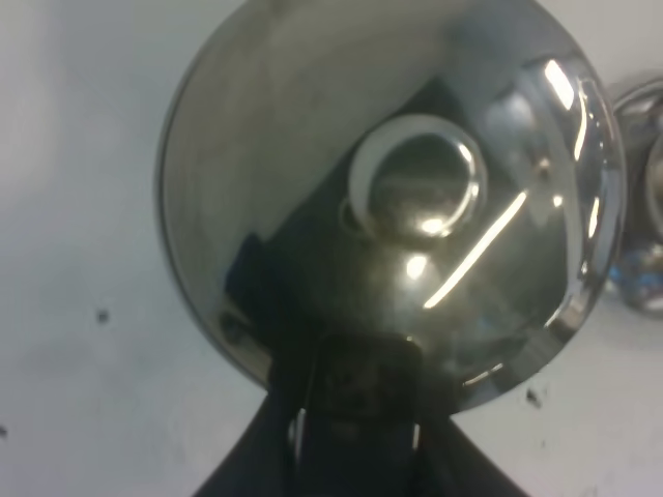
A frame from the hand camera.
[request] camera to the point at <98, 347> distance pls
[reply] about 25.0cm
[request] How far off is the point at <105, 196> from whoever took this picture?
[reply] about 25.1cm
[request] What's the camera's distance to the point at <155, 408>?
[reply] about 24.9cm
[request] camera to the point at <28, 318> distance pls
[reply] about 25.1cm
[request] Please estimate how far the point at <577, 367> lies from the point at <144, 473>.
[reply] about 17.3cm
